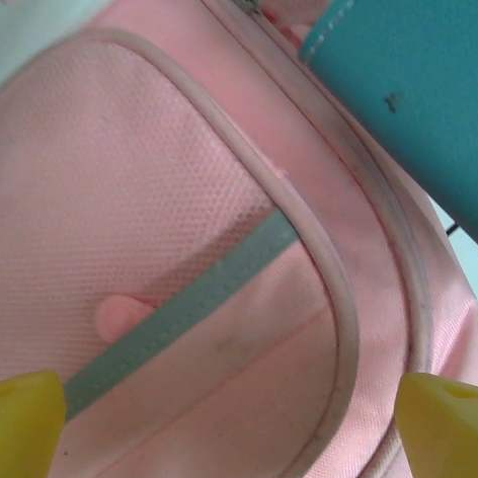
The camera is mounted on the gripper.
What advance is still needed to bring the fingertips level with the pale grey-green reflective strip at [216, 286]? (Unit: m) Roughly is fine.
0.02m

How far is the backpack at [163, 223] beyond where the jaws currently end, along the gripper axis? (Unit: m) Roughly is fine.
0.03m

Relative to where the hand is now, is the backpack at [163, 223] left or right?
left

